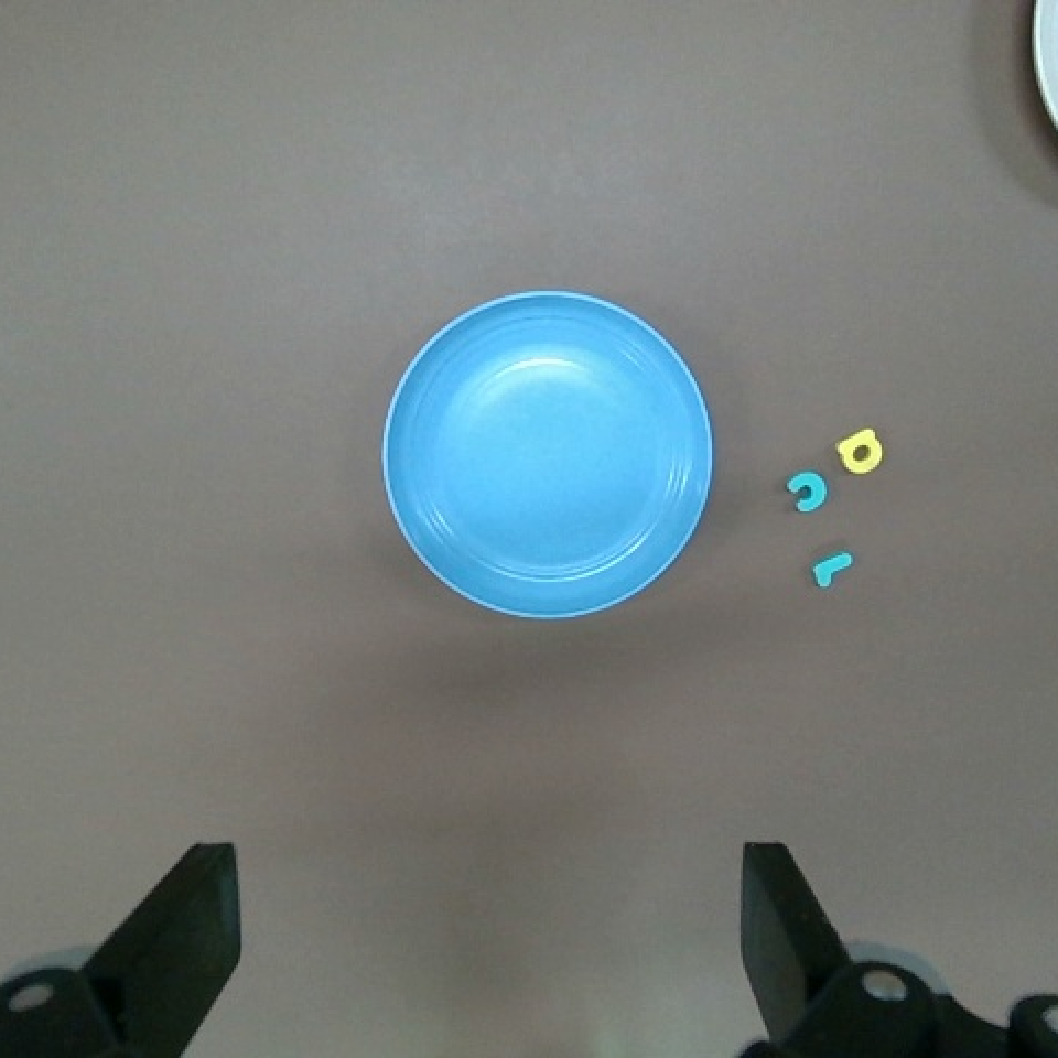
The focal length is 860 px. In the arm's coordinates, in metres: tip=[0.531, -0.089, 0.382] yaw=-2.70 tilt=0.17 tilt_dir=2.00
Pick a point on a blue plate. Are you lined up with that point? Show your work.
Blue plate: at (549, 455)
Where the gripper would land: (531, 480)
Gap right in the picture ≈ 0.012 m
Gap up in the picture ≈ 0.015 m
Picture right, in the arm's axes = (cos(yaw), sin(yaw)) = (cos(-2.70), sin(-2.70)) = (-0.904, -0.427)
Picture up, in the arm's axes = (-sin(yaw), cos(yaw)) = (0.427, -0.904)
Move = gap right · picture right + gap up · picture up = 0.012 · (-0.904, -0.427) + 0.015 · (0.427, -0.904) = (-0.004, -0.019) m
Goal = tip + move = (0.531, -0.089) + (-0.004, -0.019) = (0.527, -0.108) m
Distance to move = √((-0.004)² + (-0.019)²) = 0.019 m
Lined up (within 0.02 m)? 0.019 < 0.02, so yes
